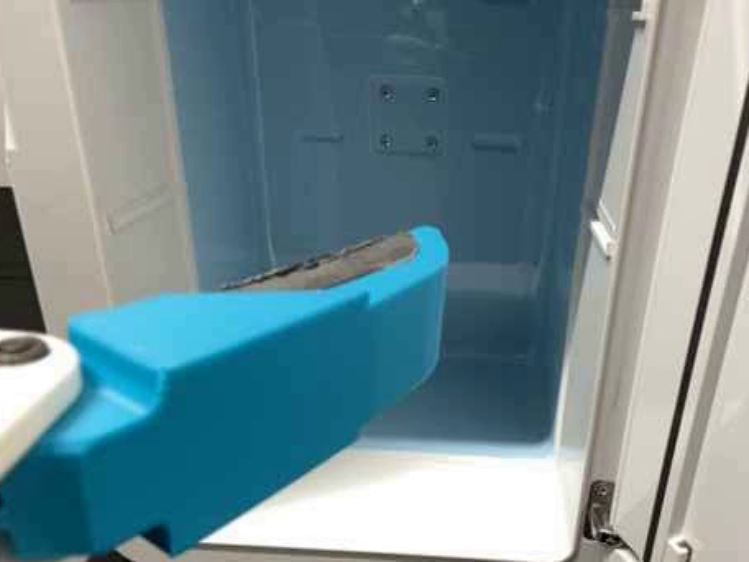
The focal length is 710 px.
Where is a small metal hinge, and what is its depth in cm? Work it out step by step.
Location: (600, 500)
Edges: (602, 482), (602, 543)
Size in the image = 543 - 482 = 61 px
Physical size: about 2.7 cm
Distance from the camera = focal length * physical size / size in the image = 710 * 2.7 / 61 = 31.4 cm
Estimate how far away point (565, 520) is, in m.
0.367
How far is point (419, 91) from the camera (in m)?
0.450
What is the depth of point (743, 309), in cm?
24.1
